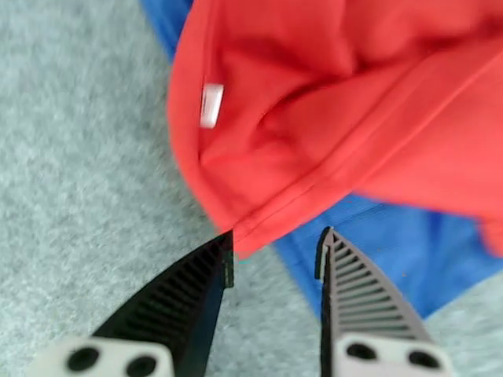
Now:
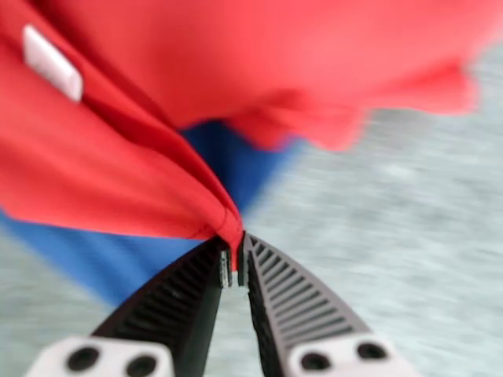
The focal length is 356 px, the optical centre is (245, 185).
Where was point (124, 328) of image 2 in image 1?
on the gripper
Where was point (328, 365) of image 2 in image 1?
on the gripper
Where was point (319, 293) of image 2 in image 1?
on the gripper
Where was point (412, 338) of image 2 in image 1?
out of view
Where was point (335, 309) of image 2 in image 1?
on the gripper
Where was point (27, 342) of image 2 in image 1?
[224, 332]
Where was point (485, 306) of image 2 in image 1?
out of view
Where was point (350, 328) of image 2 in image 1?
on the gripper
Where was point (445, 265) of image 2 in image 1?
out of view
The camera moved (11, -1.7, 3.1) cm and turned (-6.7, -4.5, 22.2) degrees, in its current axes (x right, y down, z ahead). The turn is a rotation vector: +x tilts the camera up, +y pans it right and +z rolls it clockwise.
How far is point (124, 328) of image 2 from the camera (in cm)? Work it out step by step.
Same point in image 1: it moves with the camera, so can't triangulate
Depth ~ 8.0 cm
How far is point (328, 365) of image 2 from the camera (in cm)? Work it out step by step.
Same point in image 1: it moves with the camera, so can't triangulate
Depth ~ 7.0 cm
